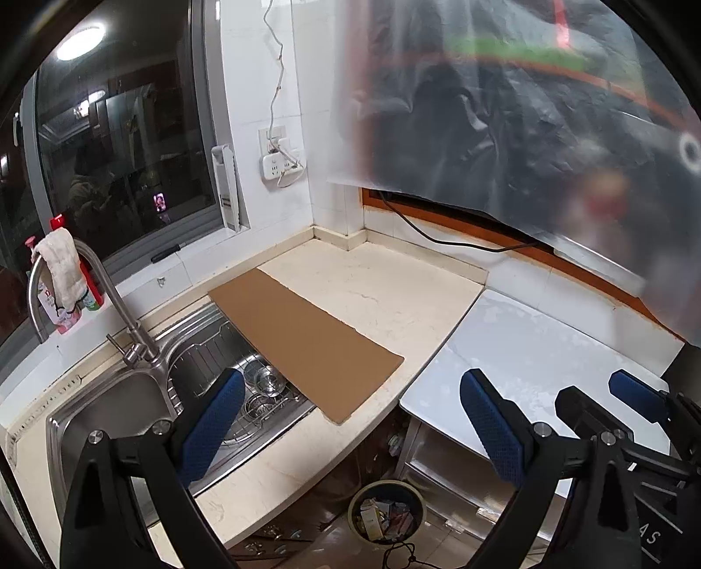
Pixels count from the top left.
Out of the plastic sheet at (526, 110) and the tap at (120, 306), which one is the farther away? the tap
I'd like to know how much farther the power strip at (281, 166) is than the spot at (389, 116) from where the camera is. 17.1 cm
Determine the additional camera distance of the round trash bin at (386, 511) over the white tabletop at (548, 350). 25.4 cm
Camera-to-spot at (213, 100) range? 52.5 cm
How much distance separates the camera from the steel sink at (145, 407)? 39.9 cm
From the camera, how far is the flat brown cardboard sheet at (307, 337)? 51.5 cm
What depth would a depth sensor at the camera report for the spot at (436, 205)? 63.5 cm
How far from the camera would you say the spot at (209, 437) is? 7.6 cm
